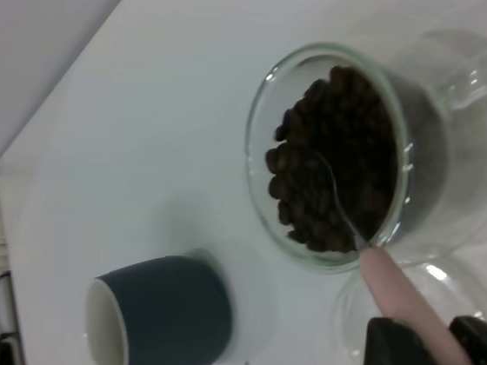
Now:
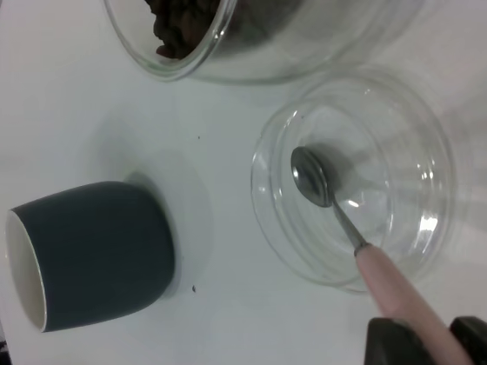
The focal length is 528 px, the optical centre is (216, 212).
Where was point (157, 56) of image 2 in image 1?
[288, 237]
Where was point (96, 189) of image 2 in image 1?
[170, 264]
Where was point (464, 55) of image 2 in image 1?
out of view
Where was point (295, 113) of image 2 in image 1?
hidden
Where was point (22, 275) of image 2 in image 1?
[95, 332]
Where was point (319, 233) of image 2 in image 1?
hidden
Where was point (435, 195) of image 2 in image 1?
out of view
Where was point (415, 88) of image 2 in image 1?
[485, 282]
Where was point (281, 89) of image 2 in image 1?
hidden
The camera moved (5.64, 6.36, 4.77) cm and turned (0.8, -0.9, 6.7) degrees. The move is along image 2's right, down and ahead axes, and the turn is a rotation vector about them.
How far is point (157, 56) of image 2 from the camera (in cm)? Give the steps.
In image 1: (288, 237)
Lens distortion: small
With the camera's turn undone = (288, 237) rotated by (-0.8, 0.9, -6.7) degrees = (299, 235)
Disparity in y = 235 − 56 = 179 px
Pixels from centre = 235 − 212 = 23 px
Depth = (focal length × move down − pixels from centre × move ahead) ÷ disparity = (528 × 6.36 − 23 × 4.77) ÷ 179 = (3358.08 − 109.71) ÷ 179 = 3248.37 ÷ 179 = 18.1 cm
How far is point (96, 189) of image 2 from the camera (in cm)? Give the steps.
In image 1: (170, 264)
Lens distortion: small
With the camera's turn undone = (170, 264) rotated by (-0.8, 0.9, -6.7) degrees = (185, 276)
Disparity in x = 185 − 96 = 89 px
Pixels from centre = 185 − 216 = -31 px
Depth = (focal length × move right − pixels from centre × move ahead) ÷ disparity = (528 × 5.64 − (-31) × 4.77) ÷ 89 = (2977.92 − (-147.87)) ÷ 89 = 3125.79 ÷ 89 = 35.1 cm
